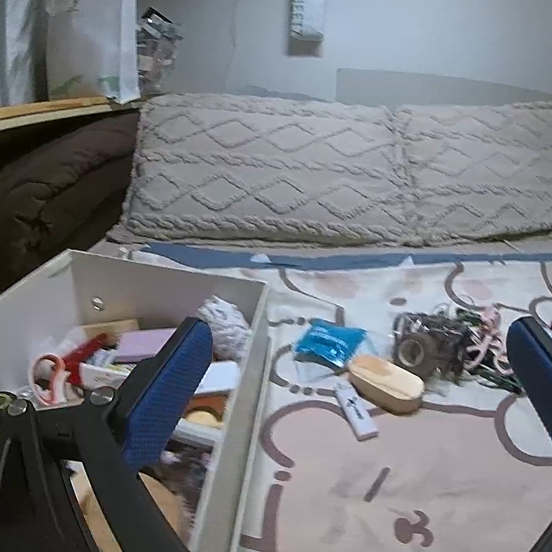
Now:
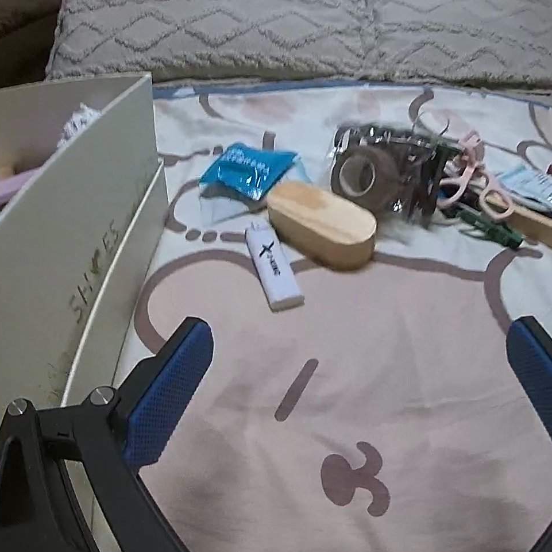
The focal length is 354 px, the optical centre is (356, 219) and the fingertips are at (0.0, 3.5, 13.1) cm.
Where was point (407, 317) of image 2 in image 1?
[444, 441]
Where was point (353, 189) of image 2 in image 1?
[408, 362]
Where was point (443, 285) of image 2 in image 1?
[467, 421]
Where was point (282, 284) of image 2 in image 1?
[365, 424]
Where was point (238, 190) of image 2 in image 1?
[325, 359]
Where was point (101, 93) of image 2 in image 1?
[229, 289]
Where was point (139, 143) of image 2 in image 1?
[265, 333]
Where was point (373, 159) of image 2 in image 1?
[420, 342]
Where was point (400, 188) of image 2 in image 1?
[439, 361]
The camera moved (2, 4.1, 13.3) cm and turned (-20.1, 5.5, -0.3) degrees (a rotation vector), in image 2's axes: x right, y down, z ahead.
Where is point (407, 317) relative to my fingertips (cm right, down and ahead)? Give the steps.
Match in image 1: (444, 441)
Lens distortion: too large to triangulate
Depth by eye ≈ 19.6 cm
Right of the camera ≈ 2.9 cm
Down from the camera ≈ 5.6 cm
Offset = (right, down, depth) - fingertips = (2.9, 5.6, 19.6) - (0.0, 3.5, 13.1) = (2.9, 2.1, 6.5) cm
Between the fingers? no
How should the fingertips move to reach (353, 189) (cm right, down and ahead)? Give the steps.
Match in image 1: (408, 362)
Lens distortion: too large to triangulate
Depth by eye ≈ 25.0 cm
Right of the camera = (x - centre x) * depth / focal length = (353 - 356) * 25.0 / 354 = -0.2 cm
Down from the camera = (y - centre y) * depth / focal length = (189 - 219) * 25.0 / 354 = -2.1 cm
Offset = (right, down, depth) - fingertips = (-0.2, -2.1, 25.0) - (0.0, 3.5, 13.1) = (-0.2, -5.6, 11.9) cm
Between the fingers? no
